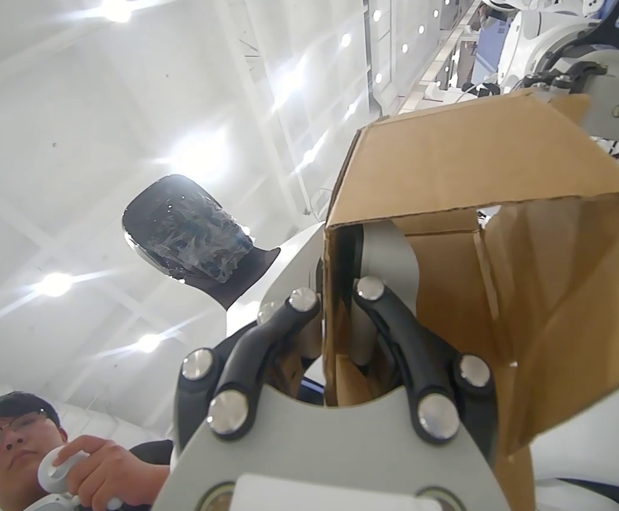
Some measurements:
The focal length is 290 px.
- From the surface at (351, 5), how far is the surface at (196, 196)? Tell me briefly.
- Just about 17.2 ft.
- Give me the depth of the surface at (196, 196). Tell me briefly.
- It's 1.8 ft away.
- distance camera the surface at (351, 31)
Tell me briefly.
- Approximately 13.7 ft.
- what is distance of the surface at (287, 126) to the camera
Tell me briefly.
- It's about 13.6 ft away.
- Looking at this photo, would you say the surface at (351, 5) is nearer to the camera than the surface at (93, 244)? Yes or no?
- No.
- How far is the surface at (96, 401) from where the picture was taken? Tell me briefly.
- Close to 12.5 ft.
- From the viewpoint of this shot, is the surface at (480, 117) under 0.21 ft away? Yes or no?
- No.
